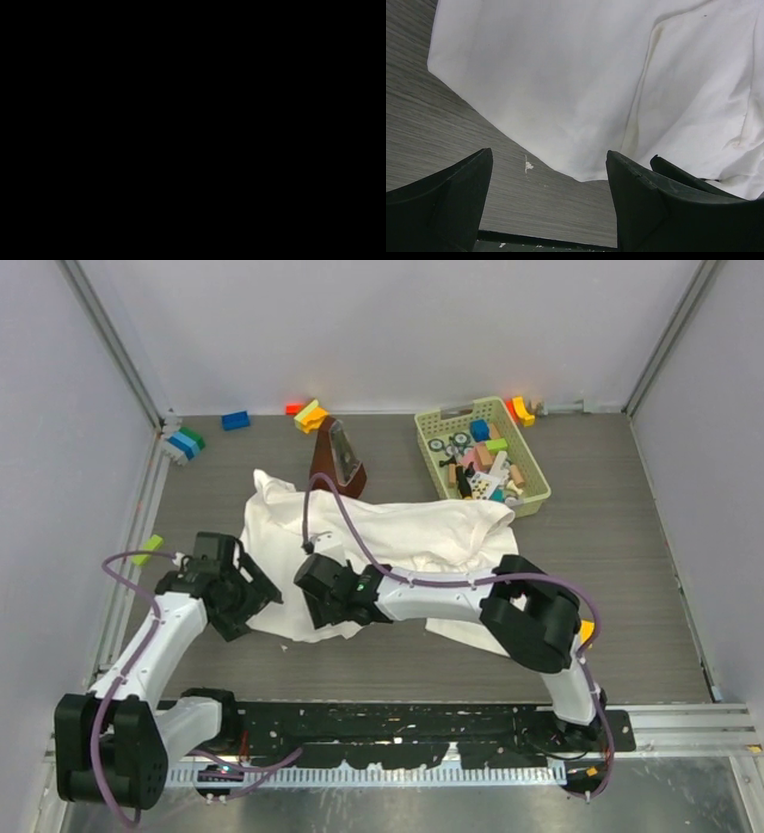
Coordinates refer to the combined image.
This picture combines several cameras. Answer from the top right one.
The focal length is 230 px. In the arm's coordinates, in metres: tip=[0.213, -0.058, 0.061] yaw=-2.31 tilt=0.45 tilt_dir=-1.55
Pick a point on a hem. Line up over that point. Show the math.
Hem: at (547, 157)
Where the gripper would land: (527, 117)
Error right in the image ≈ 0.017 m
Error up in the image ≈ -0.050 m
Image right, in the arm's axes = (cos(yaw), sin(yaw)) = (cos(-2.31), sin(-2.31)) = (-0.674, -0.739)
Image up, in the arm's axes = (-sin(yaw), cos(yaw)) = (0.739, -0.674)
Move = error right × image right + error up × image up = 0.017 × (-0.674, -0.739) + (-0.050) × (0.739, -0.674) = (-0.048, 0.021) m
Goal = tip + move = (0.213, -0.058) + (-0.048, 0.021) = (0.165, -0.037) m
Distance to move = √((-0.048)² + 0.021²) = 0.052 m
Lined up before the move (within 0.02 m)? 0.052 ≥ 0.02, so no
